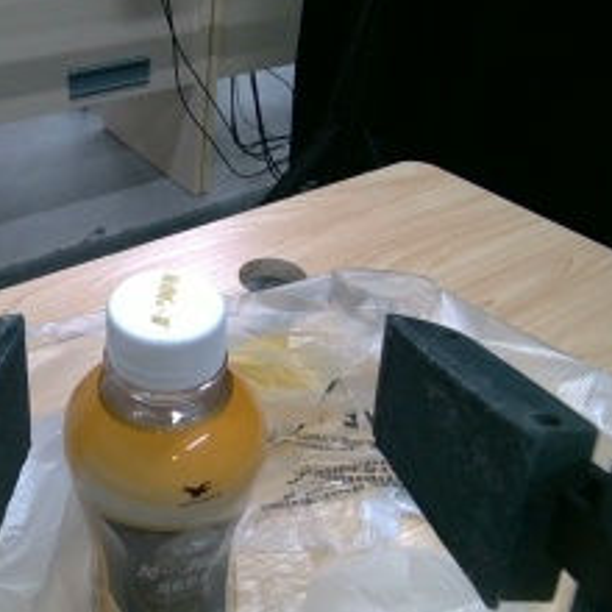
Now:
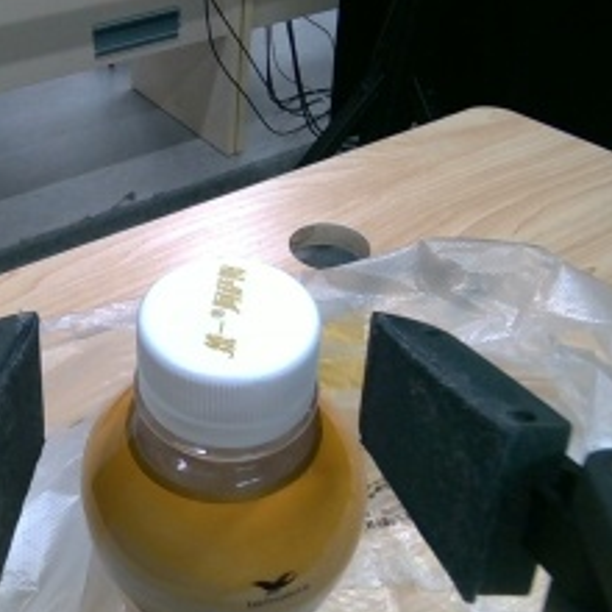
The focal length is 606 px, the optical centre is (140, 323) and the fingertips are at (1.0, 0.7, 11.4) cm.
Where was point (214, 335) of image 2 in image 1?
[157, 315]
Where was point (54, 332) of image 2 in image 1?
[37, 337]
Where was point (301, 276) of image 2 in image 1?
[240, 297]
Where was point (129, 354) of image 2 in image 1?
[99, 358]
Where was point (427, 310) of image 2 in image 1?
[339, 324]
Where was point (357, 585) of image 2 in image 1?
[282, 550]
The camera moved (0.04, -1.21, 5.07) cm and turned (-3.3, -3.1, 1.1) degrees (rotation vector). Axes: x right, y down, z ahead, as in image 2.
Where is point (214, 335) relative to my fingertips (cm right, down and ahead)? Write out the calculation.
Same point in image 1: (157, 315)
Lens distortion: small
Corrected for the turn = (157, 315) rotated by (3.3, 3.1, -1.1) degrees = (189, 279)
Parallax in y = 279 - 335 = -56 px
Pixels from centre = 279 - 323 = -44 px
Depth = (focal length * move down - pixels from centre * move ahead) / parallax = (606 * (-1.21) - (-44) * 5.07) / (-56) = (-733.26 - (-223.08)) / (-56) = -510.18 / (-56) = 9.1 cm
Right of the camera = (x - centre x) * depth / focal length = (214 - 140) * 9.1 / 606 = 1.1 cm
Down from the camera = (y - centre y) * depth / focal length = (335 - 323) * 9.1 / 606 = 0.2 cm
Offset = (right, down, depth) - fingertips = (1.1, 0.2, 9.1) - (1.0, 0.7, 11.4) = (0.1, -0.5, -2.3) cm
Between the fingers? maybe
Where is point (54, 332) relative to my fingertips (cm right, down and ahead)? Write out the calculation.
Same point in image 1: (37, 337)
Lens distortion: small
Corrected for the turn = (37, 337) rotated by (3.3, 3.1, -1.1) degrees = (70, 304)
Parallax in y = 304 - 332 = -28 px
Pixels from centre = 304 - 323 = -19 px
Depth = (focal length * move down - pixels from centre * move ahead) / parallax = (606 * (-1.21) - (-19) * 5.07) / (-28) = (-733.26 - (-96.33)) / (-28) = -636.93 / (-28) = 22.7 cm
Right of the camera = (x - centre x) * depth / focal length = (54 - 140) * 22.7 / 606 = -3.2 cm
Down from the camera = (y - centre y) * depth / focal length = (332 - 323) * 22.7 / 606 = 0.3 cm
Offset = (right, down, depth) - fingertips = (-3.2, 0.3, 22.7) - (1.0, 0.7, 11.4) = (-4.2, -0.4, 11.3) cm
Between the fingers? no
